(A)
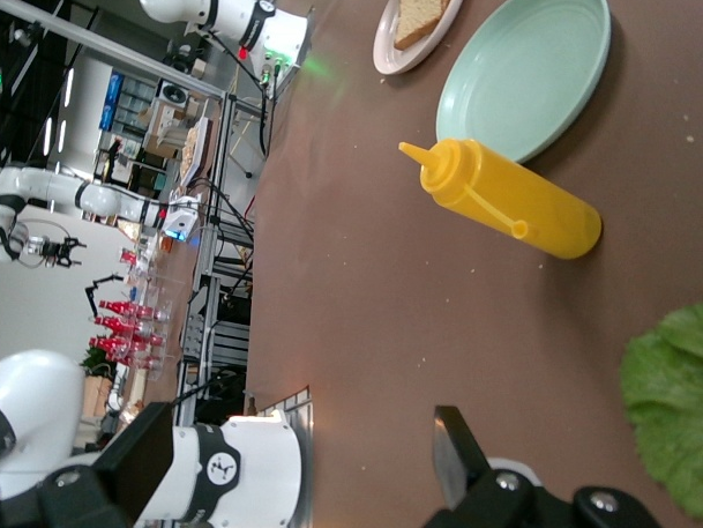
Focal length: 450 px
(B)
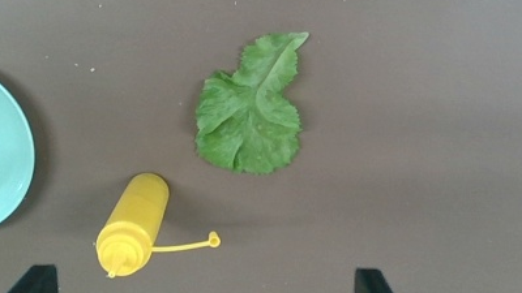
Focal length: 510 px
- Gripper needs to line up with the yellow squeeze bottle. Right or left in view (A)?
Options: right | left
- right
